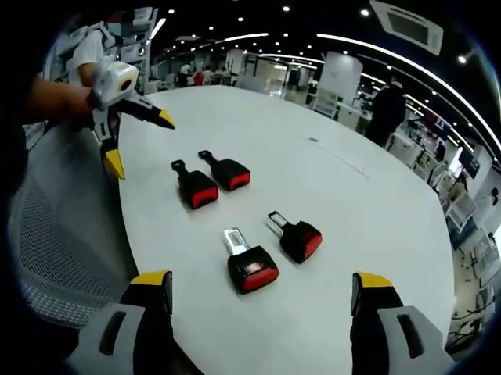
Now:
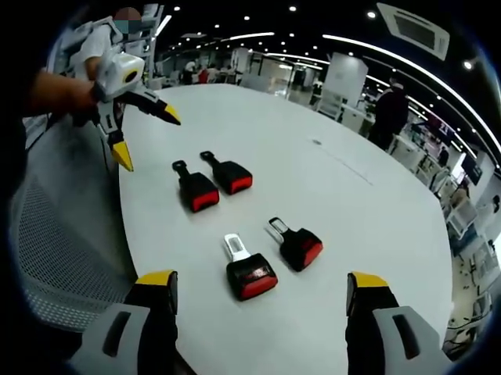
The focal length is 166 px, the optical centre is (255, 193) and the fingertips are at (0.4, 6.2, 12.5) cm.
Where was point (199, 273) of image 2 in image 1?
[199, 268]
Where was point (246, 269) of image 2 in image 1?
[247, 262]
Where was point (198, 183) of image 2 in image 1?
[197, 181]
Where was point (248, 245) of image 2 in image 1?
[248, 239]
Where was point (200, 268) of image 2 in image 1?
[200, 263]
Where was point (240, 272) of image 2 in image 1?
[241, 265]
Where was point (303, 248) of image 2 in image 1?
[302, 241]
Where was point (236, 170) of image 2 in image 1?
[234, 167]
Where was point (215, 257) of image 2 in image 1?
[216, 251]
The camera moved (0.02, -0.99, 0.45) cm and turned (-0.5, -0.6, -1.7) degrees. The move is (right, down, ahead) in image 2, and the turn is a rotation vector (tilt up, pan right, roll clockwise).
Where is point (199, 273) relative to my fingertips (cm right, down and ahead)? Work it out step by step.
In image 1: (199, 268)
Lens distortion: too large to triangulate
Depth: about 18.3 cm
Right of the camera: about -7.0 cm
Down from the camera: about 10.1 cm
Offset = (right, down, depth) - fingertips = (-7.0, 10.1, 18.3) - (0.4, 6.2, 12.5) = (-7.4, 3.9, 5.8) cm
Between the fingers? no
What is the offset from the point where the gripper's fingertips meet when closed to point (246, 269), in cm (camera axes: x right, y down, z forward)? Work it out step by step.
In image 1: (247, 262)
Lens distortion: small
Without the rotation = (247, 262) rotated by (0.5, 0.6, 1.7) degrees = (247, 260)
Shift in y = 260 - 269 = -9 px, too small to triangulate
Depth: about 17.7 cm
Right of the camera: about -1.0 cm
Down from the camera: about 8.8 cm
Offset = (right, down, depth) - fingertips = (-1.0, 8.8, 17.7) - (0.4, 6.2, 12.5) = (-1.4, 2.6, 5.2) cm
Between the fingers? no
